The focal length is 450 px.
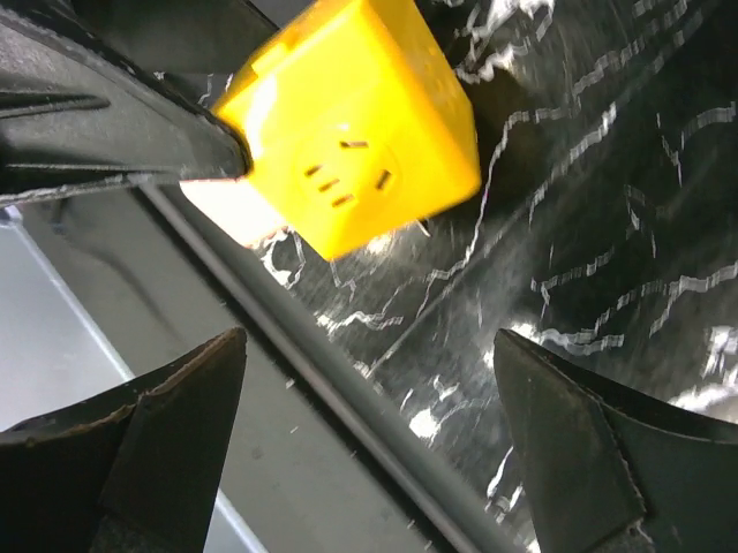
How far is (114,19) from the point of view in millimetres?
158

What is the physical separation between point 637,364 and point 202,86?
0.781 feet

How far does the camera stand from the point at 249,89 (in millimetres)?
113

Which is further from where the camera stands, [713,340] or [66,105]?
[713,340]

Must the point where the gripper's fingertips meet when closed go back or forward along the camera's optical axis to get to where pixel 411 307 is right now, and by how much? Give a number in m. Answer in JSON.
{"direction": "forward", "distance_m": 0.051}

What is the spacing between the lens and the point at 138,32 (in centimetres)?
16.1

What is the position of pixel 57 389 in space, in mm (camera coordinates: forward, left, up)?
(405, 287, -99)

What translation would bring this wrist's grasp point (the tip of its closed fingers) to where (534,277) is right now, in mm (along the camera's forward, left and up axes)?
(21, -62, 21)

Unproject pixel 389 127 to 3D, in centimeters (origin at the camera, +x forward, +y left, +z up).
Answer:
(11.3, -0.4, 3.9)

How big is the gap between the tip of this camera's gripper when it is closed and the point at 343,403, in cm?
10.2

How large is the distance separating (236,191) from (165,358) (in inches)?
8.12

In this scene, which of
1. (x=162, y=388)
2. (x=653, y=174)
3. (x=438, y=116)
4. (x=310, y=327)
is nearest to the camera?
(x=162, y=388)

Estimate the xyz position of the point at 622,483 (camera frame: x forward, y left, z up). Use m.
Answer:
(0.072, -0.040, -0.032)

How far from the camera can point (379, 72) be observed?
105mm

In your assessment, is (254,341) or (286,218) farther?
(254,341)

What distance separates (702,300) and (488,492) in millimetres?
119

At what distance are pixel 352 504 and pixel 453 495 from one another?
61mm

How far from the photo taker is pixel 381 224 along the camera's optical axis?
0.131m

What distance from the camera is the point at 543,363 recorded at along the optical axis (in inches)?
4.24

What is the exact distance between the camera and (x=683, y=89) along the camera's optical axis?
13.5 cm

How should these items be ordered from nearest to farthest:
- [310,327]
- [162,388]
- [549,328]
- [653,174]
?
[162,388], [653,174], [549,328], [310,327]

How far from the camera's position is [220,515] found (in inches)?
12.14

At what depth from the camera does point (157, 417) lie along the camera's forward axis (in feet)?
0.294

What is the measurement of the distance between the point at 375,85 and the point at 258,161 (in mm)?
39

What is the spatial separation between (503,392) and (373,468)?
12.4cm

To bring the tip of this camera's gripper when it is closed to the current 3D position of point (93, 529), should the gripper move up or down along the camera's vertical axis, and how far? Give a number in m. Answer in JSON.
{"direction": "down", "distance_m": 0.020}
